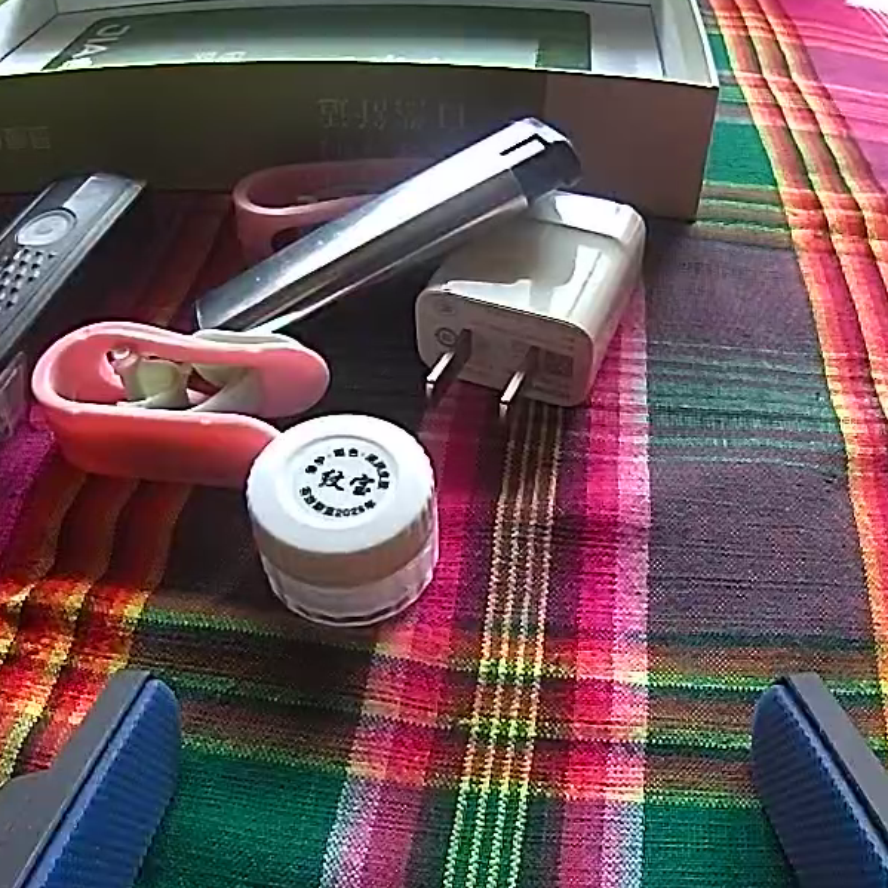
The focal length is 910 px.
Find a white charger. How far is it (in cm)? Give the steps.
Position in the image: (518, 309)
Edge pixels: (431, 281), (619, 320)
Size in the image = sqrt((619 - 431)^2 + (320 - 281)^2) = 192 px
True size ≈ 3.3 cm
Distance from the camera = focal length * true size / size in the image = 910 * 3.3 / 192 = 15.6 cm
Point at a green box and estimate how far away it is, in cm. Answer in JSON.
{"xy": [237, 74], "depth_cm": 18.9}
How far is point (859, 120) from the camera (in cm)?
24.9
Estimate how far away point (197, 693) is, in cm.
12.6
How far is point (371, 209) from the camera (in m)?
0.168
